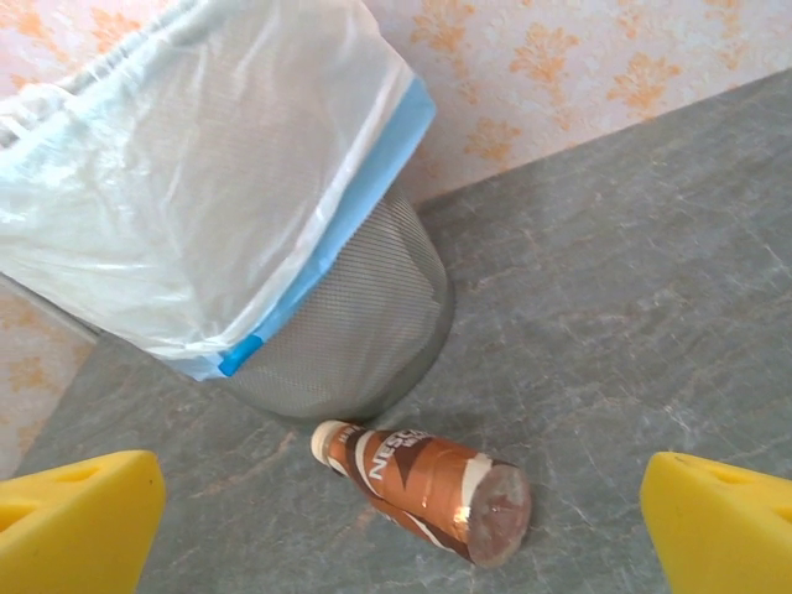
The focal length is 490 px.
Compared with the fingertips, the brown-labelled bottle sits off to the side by 0.5 inches right.
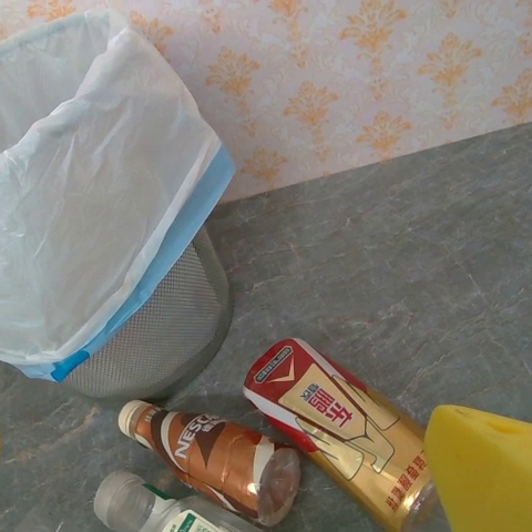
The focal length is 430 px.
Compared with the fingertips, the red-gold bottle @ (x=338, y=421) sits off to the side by 3.3 inches right.
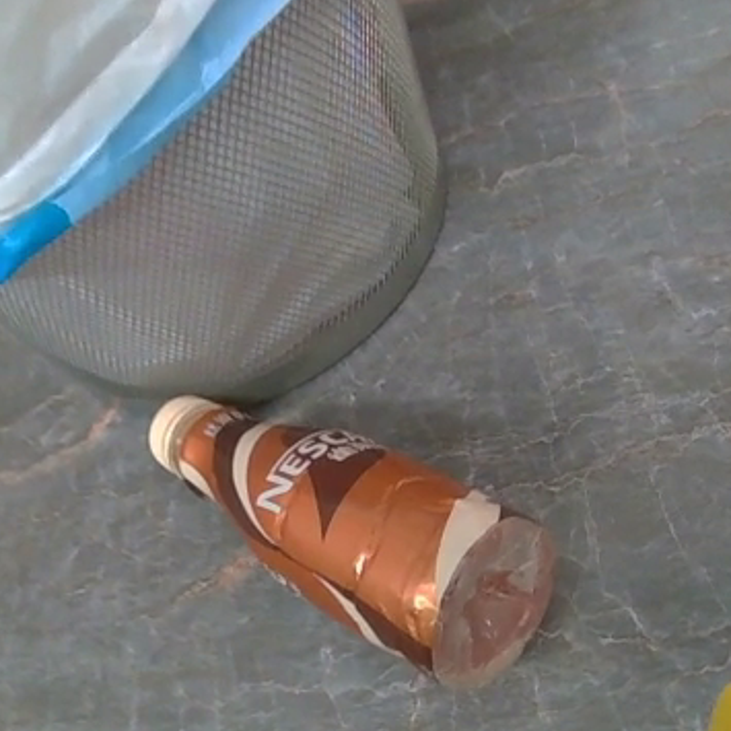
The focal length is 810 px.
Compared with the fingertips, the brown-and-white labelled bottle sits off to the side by 0.6 inches right.
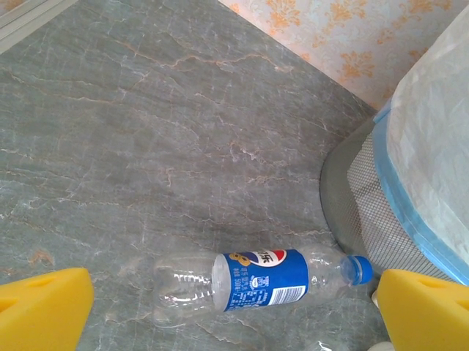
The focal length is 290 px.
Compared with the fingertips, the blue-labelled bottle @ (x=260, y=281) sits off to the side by 0.9 inches right.
